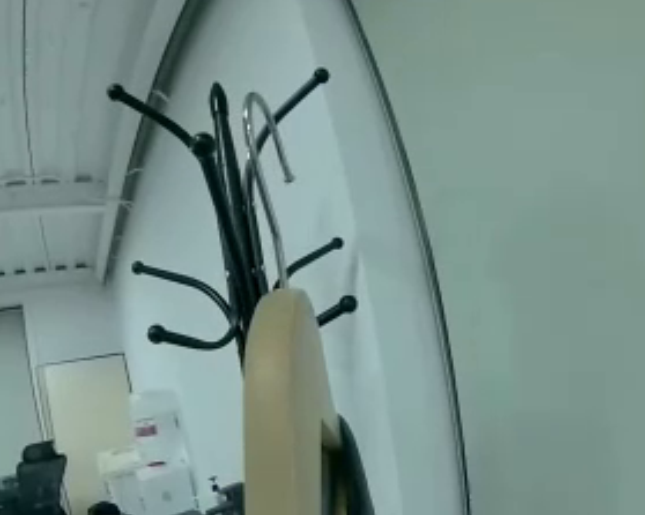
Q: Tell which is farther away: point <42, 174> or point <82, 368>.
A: point <82, 368>
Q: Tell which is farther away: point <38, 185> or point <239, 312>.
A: point <38, 185>
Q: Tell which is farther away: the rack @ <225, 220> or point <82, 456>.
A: point <82, 456>
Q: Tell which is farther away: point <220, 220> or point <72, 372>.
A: point <72, 372>
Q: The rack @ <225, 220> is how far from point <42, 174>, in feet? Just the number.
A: 8.4
